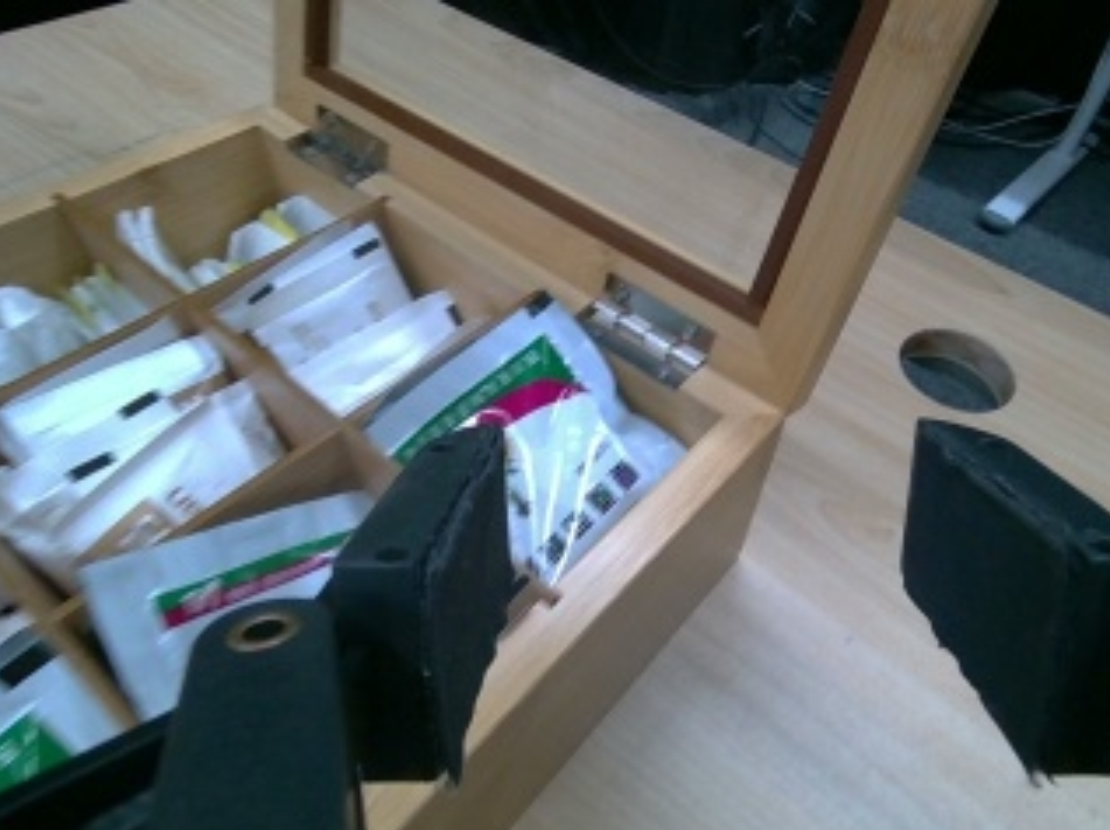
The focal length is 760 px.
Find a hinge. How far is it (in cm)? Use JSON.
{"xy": [632, 323], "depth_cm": 21.8}
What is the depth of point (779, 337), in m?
0.20
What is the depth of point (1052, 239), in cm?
152.2
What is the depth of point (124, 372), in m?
0.20
